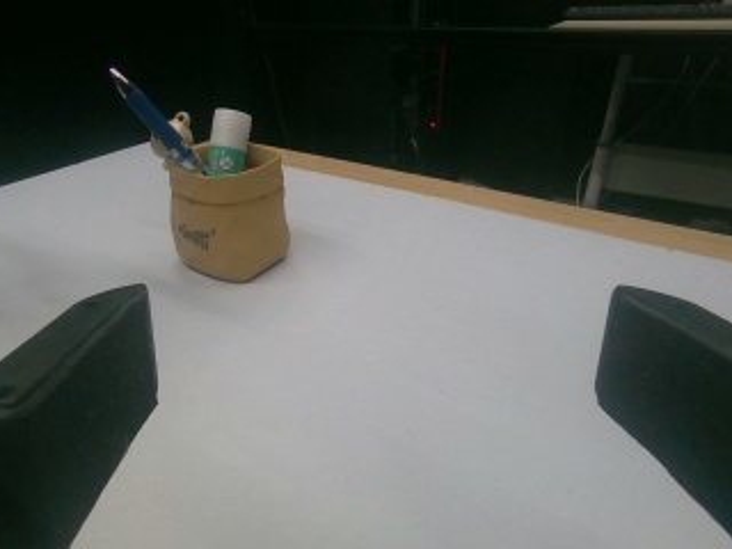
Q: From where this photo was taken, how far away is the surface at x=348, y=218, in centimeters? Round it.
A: 43 cm
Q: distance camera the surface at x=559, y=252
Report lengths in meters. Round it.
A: 0.38 m
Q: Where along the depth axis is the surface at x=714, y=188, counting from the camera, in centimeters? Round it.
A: 153 cm
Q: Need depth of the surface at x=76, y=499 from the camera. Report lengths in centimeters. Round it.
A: 6 cm
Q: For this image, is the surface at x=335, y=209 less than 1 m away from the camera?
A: yes
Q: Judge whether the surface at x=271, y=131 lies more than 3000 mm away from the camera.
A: no
